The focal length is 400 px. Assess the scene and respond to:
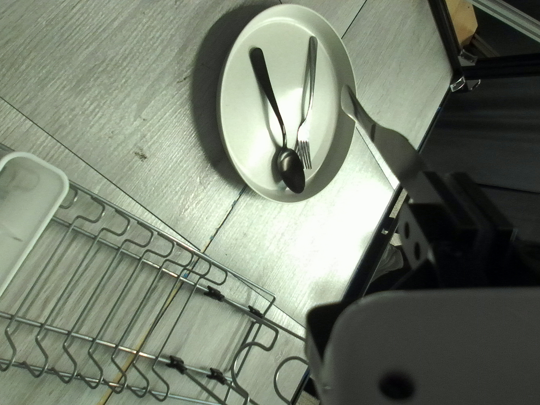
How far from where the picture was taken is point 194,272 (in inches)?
19.31

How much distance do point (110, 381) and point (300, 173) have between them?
34.6 centimetres

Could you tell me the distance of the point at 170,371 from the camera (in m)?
0.493

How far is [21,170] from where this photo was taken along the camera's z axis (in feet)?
1.009

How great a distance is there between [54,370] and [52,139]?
0.726 ft

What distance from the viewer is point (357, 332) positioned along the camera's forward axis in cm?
7.4

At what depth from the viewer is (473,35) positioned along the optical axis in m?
0.917

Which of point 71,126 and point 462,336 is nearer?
point 462,336

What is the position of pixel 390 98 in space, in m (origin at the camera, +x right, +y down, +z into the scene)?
(0.217, -0.187, 0.722)

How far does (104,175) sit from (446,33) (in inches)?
28.41

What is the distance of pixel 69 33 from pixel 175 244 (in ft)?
0.772

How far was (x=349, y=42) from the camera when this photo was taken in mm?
622

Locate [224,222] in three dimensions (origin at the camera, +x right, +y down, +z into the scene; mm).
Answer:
(-58, 25, 514)

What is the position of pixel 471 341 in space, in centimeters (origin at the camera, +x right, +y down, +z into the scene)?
(3.5, 2.4, 7.0)

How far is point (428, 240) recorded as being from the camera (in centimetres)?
12.1

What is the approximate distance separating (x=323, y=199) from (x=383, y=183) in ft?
0.564

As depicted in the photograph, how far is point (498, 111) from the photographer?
1.319 m

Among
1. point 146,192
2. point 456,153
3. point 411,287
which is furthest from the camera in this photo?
point 456,153

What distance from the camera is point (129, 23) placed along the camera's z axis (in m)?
0.398

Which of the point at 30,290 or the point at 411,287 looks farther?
the point at 30,290

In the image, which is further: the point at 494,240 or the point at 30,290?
the point at 30,290

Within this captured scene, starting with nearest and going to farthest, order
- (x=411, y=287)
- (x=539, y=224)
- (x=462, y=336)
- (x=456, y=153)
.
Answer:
(x=462, y=336) < (x=411, y=287) < (x=539, y=224) < (x=456, y=153)

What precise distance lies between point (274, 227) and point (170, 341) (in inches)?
7.97
